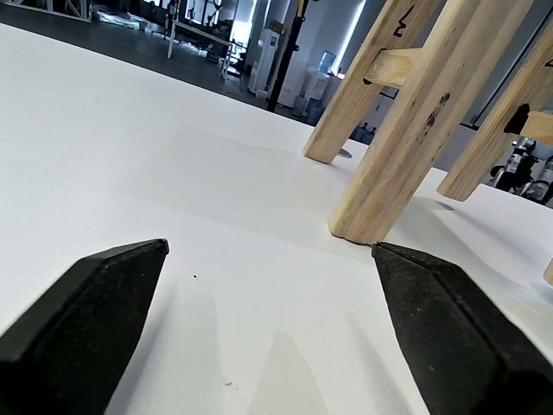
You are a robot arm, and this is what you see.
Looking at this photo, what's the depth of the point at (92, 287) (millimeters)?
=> 61 mm.
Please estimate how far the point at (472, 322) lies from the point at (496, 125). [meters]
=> 0.357 m.
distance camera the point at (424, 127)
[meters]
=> 0.163 m.
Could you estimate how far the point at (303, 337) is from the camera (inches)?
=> 4.6 in.
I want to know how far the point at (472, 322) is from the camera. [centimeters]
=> 5.5 cm.
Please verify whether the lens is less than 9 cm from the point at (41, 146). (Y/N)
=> N.
